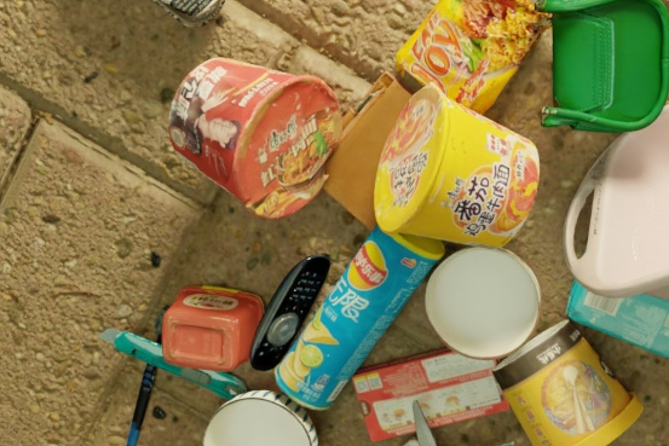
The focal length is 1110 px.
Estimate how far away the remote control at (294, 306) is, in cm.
112.4
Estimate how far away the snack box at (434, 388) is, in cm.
114.4
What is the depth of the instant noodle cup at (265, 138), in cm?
103.1
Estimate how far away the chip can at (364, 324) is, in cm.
109.8
